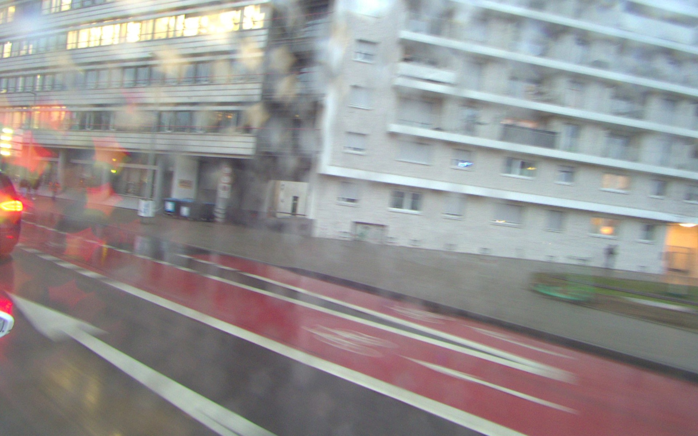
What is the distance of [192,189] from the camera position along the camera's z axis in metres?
27.9

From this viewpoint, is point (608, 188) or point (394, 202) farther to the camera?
point (608, 188)

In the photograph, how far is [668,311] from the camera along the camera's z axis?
31.9 ft

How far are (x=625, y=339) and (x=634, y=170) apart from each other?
24285mm

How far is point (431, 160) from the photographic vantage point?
23099 mm

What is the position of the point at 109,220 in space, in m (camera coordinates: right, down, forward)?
(-13.02, -0.38, 19.36)

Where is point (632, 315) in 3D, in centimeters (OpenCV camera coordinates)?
(649, 195, 826)

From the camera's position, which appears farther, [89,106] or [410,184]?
[89,106]

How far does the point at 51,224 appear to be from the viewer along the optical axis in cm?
3030

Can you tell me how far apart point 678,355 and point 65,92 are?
3977 cm

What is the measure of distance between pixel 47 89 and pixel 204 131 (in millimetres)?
16170

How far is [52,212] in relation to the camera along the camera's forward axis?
99.6 feet

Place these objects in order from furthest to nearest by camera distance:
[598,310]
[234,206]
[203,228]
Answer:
[234,206]
[203,228]
[598,310]

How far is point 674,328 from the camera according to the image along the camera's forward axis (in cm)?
740

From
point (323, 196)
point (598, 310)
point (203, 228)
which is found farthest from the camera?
point (323, 196)

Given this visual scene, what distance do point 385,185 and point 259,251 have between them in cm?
1171

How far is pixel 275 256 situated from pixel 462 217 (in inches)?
606

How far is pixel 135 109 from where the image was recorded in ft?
87.6

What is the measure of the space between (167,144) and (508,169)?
23683 millimetres

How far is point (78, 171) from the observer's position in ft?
102

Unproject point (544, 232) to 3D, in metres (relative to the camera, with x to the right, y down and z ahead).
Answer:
(13.35, 0.31, 24.74)

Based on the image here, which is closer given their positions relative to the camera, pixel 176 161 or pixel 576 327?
pixel 576 327

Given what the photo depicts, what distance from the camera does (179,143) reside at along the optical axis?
2488cm
